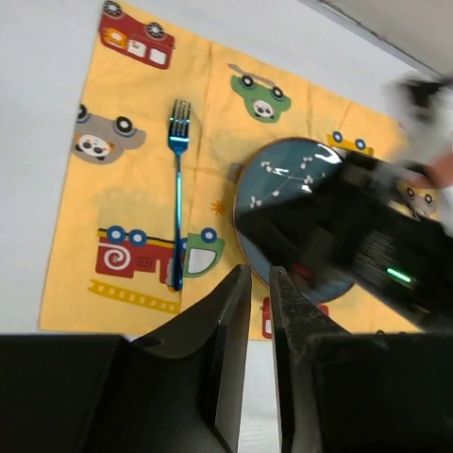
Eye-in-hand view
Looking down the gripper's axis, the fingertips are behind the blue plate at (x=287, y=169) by 28.3 centimetres.
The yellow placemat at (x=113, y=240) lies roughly 27.3 centimetres from the fingertips.
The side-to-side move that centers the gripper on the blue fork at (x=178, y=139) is 10.0 centimetres to the left.
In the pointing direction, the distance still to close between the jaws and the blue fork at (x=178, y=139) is 26.6 centimetres.
